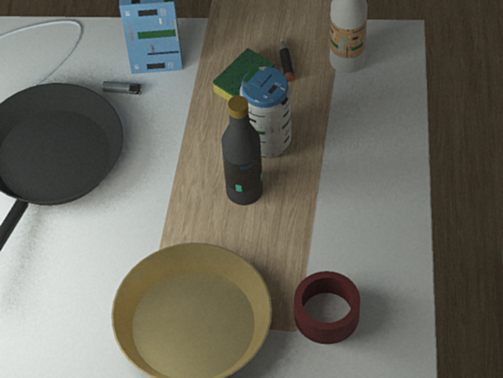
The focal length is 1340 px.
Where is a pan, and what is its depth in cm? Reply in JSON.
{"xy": [191, 313], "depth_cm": 203.8}
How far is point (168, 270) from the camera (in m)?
2.070
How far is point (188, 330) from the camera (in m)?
2.022
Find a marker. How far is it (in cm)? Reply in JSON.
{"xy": [286, 62], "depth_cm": 228.1}
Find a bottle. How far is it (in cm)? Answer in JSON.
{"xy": [241, 155], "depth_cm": 203.0}
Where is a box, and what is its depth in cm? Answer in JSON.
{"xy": [152, 35], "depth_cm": 222.2}
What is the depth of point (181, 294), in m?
2.056
